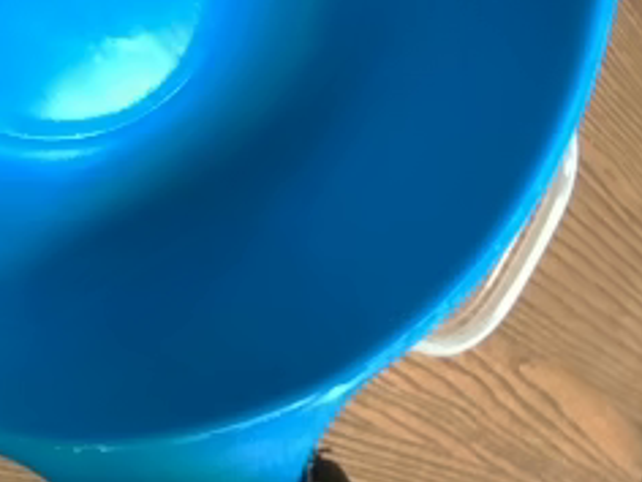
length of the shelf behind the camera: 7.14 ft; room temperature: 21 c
Find the distance between the spot at <545, 118> and the camera. Use centimeters. Roughly is fine. Number only. -> 9
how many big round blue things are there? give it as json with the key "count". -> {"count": 1}
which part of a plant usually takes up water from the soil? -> the roots
Looking at this photo, what's the depth of the spot at <47, 336> in centimeters? Roughly is fine. Number only. -> 8
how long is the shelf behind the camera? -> 7.14 ft
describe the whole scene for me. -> a big, shiny blue bowl-like thing fills most of the view, with a blue part sticking out at the bottom edge. a clear item with a pale rim peeks out from behind it on the right. below them is a brown surface with a wood grain, and a small dark bit shows at the bottom edge.
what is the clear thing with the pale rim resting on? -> it's resting on a surface with a wood grain.
Let me know the depth of the spot at pixel <55, 25>. Use centimeters. Roughly is fine. Number only. -> 10
